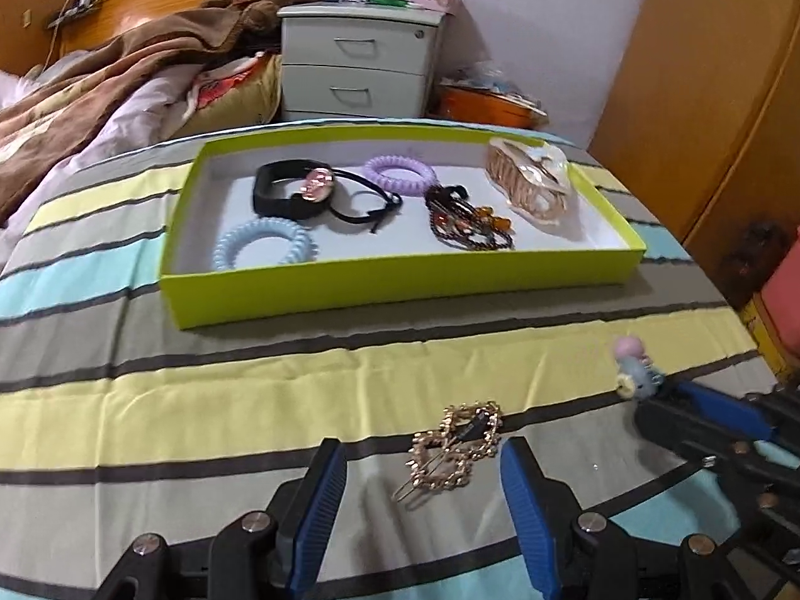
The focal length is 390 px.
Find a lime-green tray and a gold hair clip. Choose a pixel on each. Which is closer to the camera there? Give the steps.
Lime-green tray: at (326, 298), depth ~ 17.3 cm
Gold hair clip: at (459, 449), depth ~ 15.0 cm
Comparison: 15.0 < 17.3
Answer: gold hair clip
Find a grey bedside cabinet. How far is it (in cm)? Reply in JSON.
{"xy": [359, 64], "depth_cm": 75.9}
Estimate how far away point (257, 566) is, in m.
0.065
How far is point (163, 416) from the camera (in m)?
0.134
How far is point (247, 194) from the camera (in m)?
0.228
